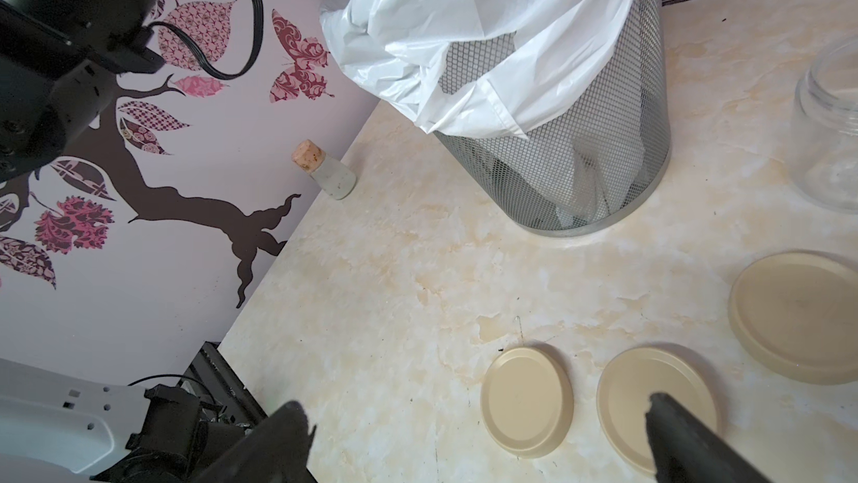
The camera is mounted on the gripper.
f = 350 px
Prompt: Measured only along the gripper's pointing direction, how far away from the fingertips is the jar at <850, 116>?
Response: 16.7 cm.

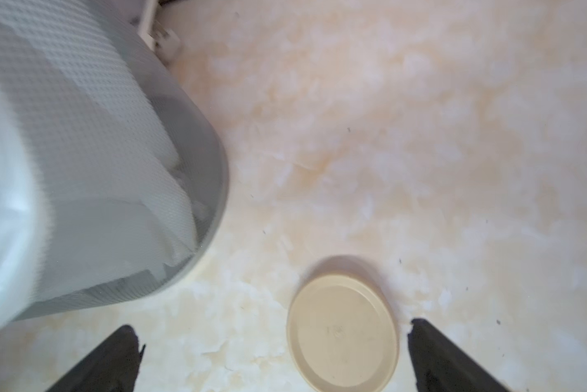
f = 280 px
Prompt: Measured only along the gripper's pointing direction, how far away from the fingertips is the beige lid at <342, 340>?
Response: 7.5 cm.

